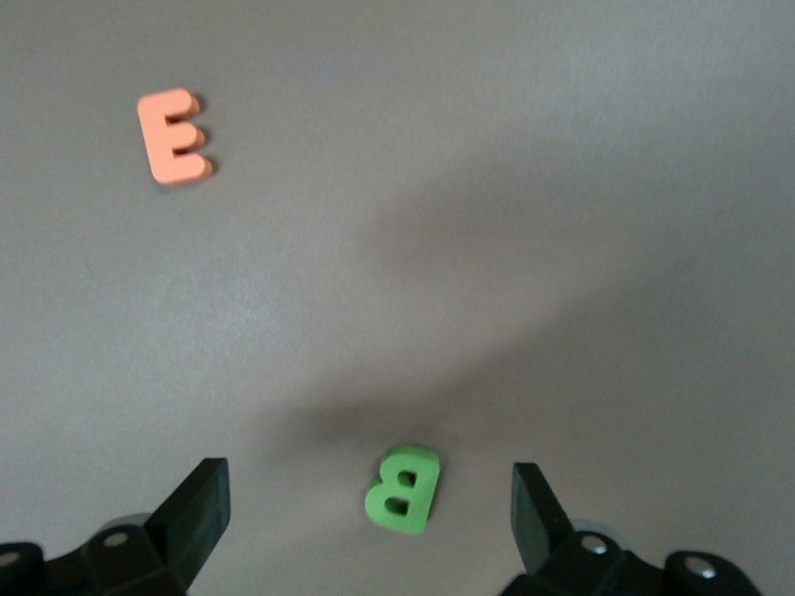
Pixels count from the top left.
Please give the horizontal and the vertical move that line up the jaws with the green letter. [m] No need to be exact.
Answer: Right: 0.01 m / down: 0.02 m.
